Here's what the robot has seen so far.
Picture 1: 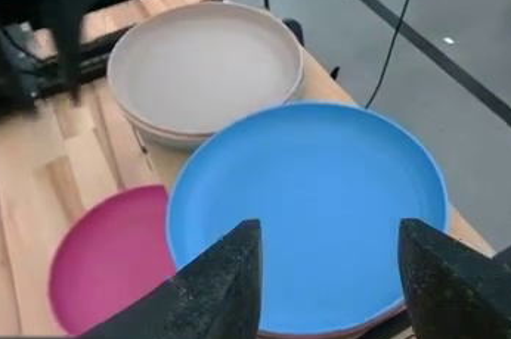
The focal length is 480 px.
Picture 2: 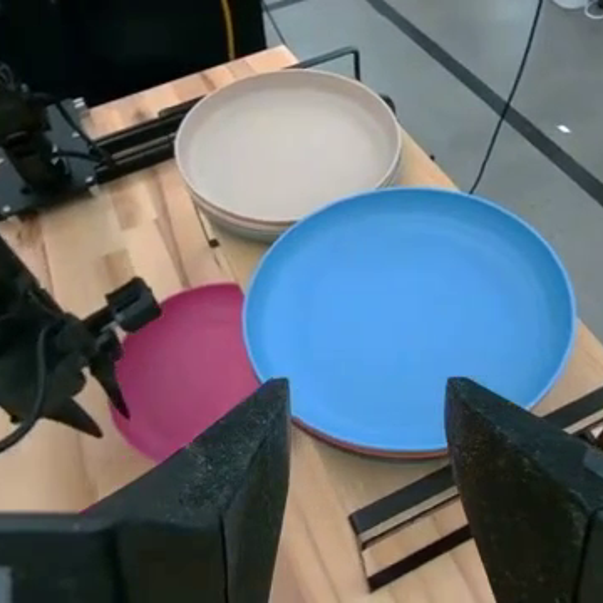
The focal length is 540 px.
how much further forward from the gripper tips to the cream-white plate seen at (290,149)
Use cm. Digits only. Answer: 42.7
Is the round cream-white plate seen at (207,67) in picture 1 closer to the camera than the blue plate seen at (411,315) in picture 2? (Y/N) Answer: N.
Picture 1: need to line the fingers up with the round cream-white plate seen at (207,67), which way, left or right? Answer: left
